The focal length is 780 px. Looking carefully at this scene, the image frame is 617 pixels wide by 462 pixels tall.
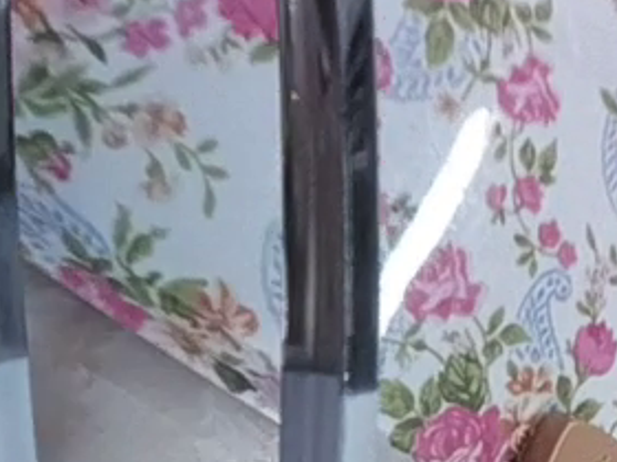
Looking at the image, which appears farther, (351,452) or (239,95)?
(239,95)

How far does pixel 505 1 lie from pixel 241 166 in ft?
0.268

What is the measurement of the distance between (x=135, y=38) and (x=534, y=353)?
118mm

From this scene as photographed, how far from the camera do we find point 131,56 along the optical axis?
153 millimetres

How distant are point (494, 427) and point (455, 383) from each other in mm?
17

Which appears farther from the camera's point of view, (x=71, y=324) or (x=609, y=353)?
(x=609, y=353)

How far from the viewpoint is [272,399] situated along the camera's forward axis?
0.486 ft

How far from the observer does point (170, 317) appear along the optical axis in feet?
0.482

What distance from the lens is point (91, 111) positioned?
0.150 meters

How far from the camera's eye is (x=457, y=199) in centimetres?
17.8

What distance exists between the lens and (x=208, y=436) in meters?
0.159

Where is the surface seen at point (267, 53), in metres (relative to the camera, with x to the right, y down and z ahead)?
(-0.008, -0.038, 0.163)

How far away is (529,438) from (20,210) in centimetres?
13.0

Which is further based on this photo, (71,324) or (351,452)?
(71,324)

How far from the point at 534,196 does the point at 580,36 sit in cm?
4.7

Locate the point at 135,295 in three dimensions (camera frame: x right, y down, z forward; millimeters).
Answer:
(-32, 12, 143)

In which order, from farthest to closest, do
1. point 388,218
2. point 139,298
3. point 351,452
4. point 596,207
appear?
point 596,207 > point 388,218 > point 139,298 > point 351,452

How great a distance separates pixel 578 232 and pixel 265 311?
0.085 meters

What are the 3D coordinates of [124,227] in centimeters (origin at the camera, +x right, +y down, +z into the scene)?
(-3.6, -0.1, 15.2)

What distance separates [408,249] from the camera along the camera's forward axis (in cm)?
17.3

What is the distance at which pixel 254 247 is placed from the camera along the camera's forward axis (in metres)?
0.161

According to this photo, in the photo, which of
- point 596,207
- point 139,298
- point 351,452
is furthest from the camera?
point 596,207

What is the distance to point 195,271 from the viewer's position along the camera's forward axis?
6.16 inches
